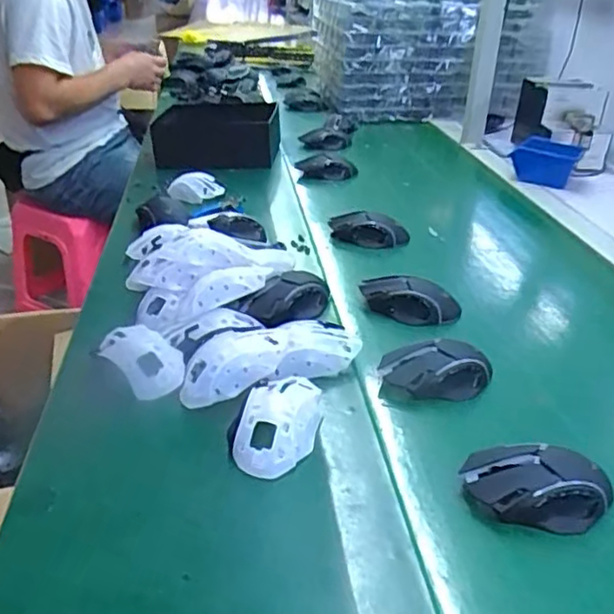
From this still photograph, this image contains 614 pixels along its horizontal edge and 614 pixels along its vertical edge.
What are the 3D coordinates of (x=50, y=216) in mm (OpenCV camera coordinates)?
(-670, -235, 1633)

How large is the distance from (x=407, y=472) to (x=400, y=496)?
2.6cm

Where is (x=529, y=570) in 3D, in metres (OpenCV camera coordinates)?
(0.154, 0.182, 0.434)

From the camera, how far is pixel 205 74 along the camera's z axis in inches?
77.48

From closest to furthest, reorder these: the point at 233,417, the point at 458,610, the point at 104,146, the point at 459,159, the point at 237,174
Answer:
the point at 458,610, the point at 233,417, the point at 237,174, the point at 459,159, the point at 104,146

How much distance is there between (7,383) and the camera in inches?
35.46

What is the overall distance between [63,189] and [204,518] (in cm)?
134.3

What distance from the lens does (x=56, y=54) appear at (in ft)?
4.654

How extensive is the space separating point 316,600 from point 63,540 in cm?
18.6

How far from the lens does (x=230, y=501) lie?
1.608 ft

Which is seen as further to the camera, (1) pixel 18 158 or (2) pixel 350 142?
(1) pixel 18 158

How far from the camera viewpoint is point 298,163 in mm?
1147

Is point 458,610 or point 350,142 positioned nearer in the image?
point 458,610

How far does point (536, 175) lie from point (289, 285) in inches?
26.76

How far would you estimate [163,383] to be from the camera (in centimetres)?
58.7

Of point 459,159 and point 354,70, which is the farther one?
point 354,70

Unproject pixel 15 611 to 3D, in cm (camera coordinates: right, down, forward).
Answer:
(-18.5, 19.3, 39.7)

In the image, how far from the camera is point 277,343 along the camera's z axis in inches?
23.76

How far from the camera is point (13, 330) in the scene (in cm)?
89.8

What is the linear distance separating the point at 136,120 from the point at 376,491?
1.577 metres

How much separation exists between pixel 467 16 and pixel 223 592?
1417 millimetres

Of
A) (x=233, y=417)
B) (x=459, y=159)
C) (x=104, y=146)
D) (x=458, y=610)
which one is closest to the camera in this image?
(x=458, y=610)

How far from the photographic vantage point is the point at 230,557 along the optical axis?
17.32 inches
